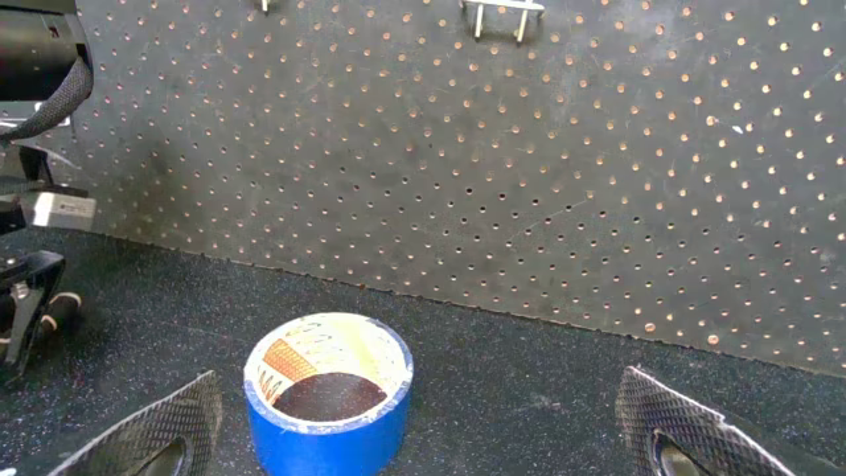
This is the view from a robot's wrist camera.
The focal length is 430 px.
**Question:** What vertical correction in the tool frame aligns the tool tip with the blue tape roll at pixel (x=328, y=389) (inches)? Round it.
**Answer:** Down 6 in

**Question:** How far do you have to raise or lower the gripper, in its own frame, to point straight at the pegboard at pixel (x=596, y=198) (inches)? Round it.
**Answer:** Down 2 in

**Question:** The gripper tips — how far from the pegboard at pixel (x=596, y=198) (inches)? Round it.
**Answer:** 11 in

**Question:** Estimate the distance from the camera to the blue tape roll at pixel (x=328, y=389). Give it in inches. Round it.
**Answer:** 11 in

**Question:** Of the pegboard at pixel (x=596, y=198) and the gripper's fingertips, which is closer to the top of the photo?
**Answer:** The pegboard at pixel (x=596, y=198)

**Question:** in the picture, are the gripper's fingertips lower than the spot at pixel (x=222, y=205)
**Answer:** Yes

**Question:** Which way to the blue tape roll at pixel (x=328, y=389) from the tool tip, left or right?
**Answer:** Left

